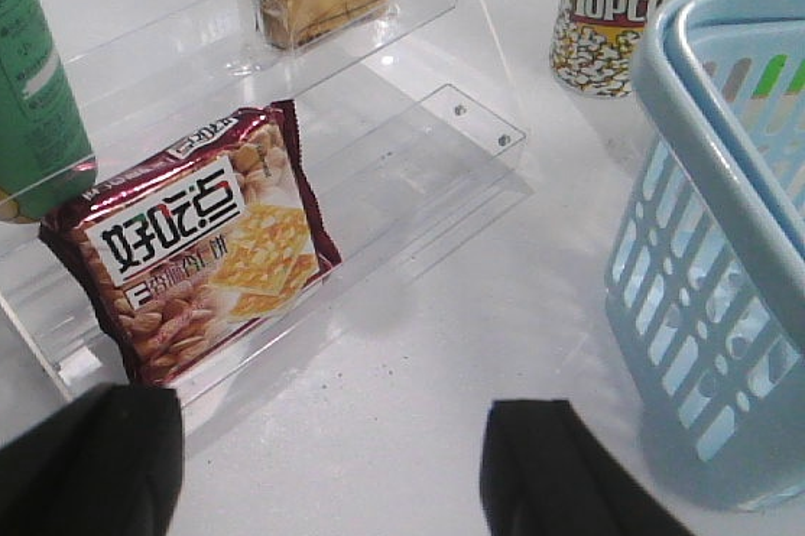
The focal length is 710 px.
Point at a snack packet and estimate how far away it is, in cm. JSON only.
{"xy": [195, 244], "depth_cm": 36.8}
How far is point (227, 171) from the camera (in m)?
0.363
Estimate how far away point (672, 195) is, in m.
0.345
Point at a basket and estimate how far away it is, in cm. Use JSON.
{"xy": [707, 262], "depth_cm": 32.4}
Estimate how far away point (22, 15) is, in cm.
29.0
